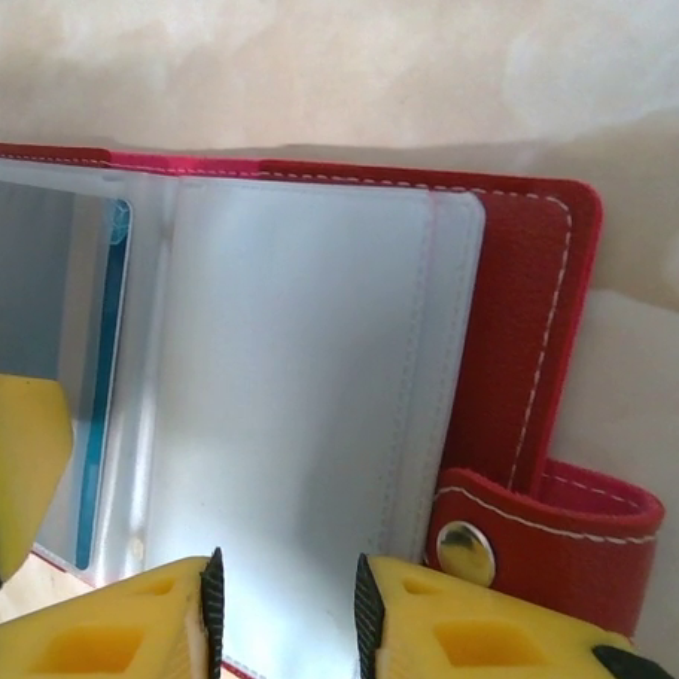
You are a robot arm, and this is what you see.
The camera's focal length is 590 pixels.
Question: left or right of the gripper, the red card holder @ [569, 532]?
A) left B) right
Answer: B) right

